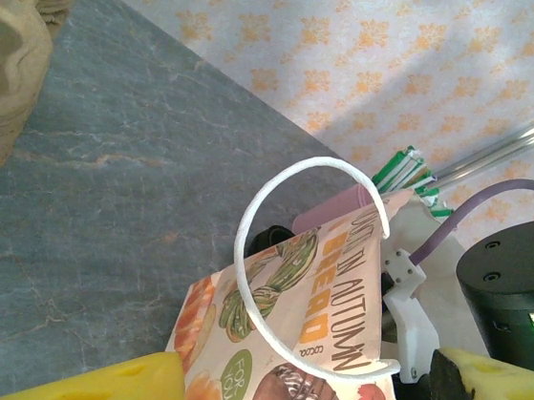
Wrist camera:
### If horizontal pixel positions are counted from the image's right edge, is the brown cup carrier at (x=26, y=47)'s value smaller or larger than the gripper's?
larger

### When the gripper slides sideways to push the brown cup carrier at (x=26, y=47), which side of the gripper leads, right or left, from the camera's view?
left

